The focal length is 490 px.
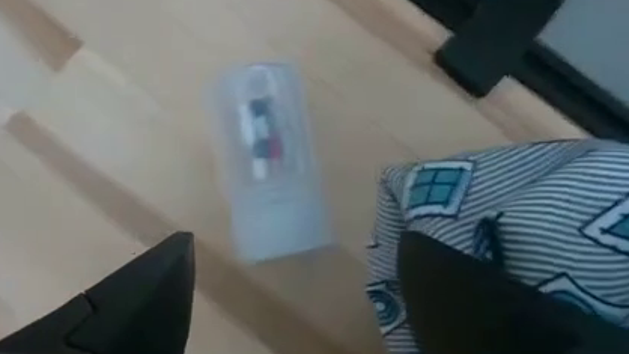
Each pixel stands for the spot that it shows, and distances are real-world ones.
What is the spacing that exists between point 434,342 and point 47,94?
0.16 m

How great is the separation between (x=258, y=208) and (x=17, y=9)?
125 millimetres

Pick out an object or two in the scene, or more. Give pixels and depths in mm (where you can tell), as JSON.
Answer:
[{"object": "clear vial", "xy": [267, 157]}, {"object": "bandage", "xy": [557, 232], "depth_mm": 110}]

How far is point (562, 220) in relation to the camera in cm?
11.1

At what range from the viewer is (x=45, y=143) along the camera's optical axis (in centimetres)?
17.2

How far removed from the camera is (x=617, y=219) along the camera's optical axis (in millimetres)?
107

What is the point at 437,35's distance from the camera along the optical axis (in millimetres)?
207

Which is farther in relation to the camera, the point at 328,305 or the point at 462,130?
the point at 462,130

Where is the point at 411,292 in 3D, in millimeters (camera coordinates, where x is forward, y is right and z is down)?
(102, 19, 23)

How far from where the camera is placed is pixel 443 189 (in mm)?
129

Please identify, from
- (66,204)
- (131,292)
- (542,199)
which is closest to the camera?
(131,292)

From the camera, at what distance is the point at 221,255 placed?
17.5 centimetres

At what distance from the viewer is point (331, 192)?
0.19 metres

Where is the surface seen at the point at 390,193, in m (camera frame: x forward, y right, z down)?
(0.142, 0.021, 0.005)

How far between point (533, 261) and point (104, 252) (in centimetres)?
13.5

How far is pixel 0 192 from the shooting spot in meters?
0.17

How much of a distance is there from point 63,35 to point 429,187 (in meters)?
0.15

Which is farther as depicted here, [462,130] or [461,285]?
[462,130]
